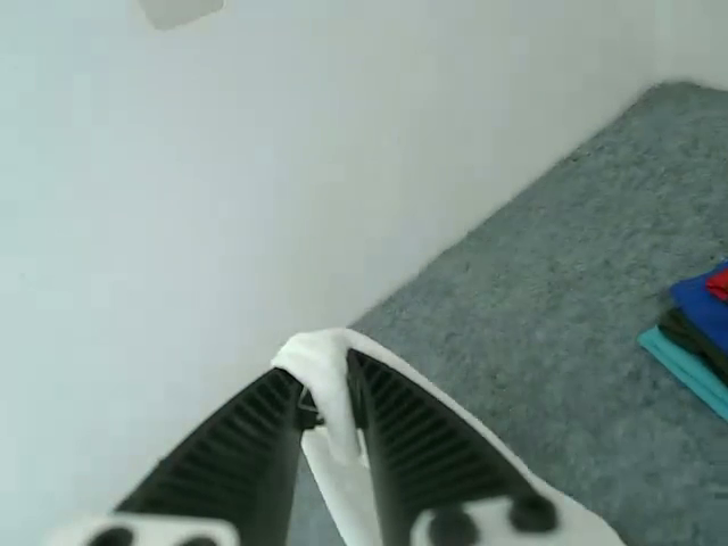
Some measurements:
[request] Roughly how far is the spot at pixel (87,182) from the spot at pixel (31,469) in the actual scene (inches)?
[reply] 10.2 in
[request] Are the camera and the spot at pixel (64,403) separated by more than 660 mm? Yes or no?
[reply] no
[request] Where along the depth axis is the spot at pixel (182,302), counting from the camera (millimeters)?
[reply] 458 mm
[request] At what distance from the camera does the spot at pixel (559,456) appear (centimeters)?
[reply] 38.9 cm
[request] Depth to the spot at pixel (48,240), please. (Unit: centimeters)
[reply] 38.5 cm
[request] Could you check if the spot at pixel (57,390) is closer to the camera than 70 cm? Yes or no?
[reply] yes
